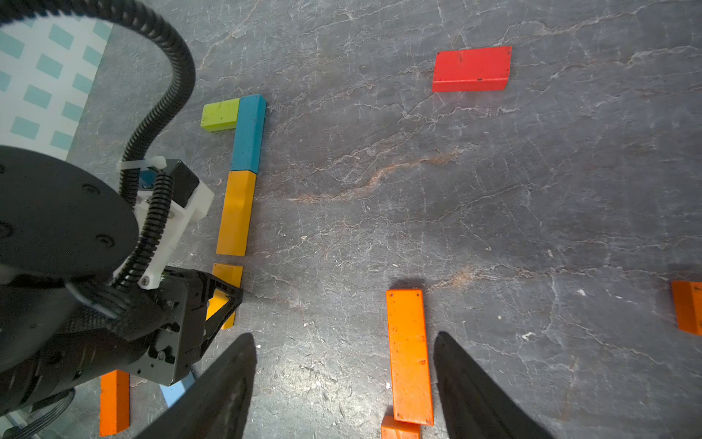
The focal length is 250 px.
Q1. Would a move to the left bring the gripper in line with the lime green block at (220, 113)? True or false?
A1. True.

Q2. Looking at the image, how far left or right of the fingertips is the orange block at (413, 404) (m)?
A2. 0.051 meters right.

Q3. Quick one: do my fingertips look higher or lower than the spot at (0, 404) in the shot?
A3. Higher.

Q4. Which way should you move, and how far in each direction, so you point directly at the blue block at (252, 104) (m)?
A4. 0.115 meters left; 0.065 meters up.

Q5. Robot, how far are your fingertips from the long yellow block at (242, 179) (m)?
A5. Approximately 0.238 meters.

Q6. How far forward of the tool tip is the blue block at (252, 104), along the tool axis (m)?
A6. Approximately 0.257 meters.

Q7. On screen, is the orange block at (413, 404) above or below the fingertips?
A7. Below.

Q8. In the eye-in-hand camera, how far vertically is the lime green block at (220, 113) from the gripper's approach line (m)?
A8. 0.054 meters up.

